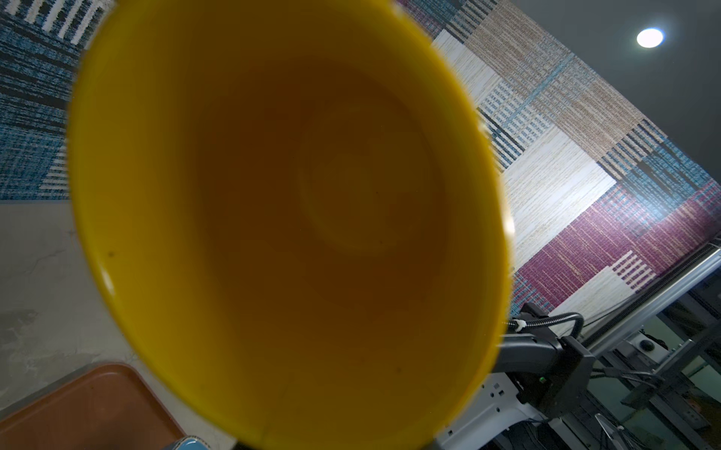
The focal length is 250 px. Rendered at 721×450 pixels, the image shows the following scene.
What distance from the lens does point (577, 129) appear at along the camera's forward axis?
621mm

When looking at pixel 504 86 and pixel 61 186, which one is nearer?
pixel 61 186

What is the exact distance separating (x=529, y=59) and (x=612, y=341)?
0.687 m

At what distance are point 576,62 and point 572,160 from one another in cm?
21.8

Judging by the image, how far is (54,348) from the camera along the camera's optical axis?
1.018 feet

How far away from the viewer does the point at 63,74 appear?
363 mm

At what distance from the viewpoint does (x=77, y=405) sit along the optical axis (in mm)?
288

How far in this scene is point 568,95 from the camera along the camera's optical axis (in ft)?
2.030

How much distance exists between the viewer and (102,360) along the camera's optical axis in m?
0.335

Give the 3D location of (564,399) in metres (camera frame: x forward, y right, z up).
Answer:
(0.336, 0.292, -0.227)

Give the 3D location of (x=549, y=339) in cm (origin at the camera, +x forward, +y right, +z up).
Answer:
(34.2, 27.6, -15.5)

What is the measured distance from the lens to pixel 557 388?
330 millimetres

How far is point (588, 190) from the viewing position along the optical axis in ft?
2.062

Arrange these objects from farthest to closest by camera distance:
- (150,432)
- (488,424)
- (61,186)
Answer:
1. (61,186)
2. (488,424)
3. (150,432)

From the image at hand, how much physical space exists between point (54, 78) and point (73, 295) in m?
0.293

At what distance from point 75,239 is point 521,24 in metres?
1.037

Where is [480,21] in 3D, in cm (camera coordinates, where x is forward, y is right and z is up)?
(64.7, 34.8, 46.9)

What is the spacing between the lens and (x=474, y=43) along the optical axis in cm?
65.4

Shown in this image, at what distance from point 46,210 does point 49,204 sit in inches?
0.67

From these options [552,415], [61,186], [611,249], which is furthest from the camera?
[611,249]

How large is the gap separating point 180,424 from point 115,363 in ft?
0.379

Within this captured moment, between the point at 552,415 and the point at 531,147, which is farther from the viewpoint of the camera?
the point at 531,147

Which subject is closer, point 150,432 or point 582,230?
point 150,432
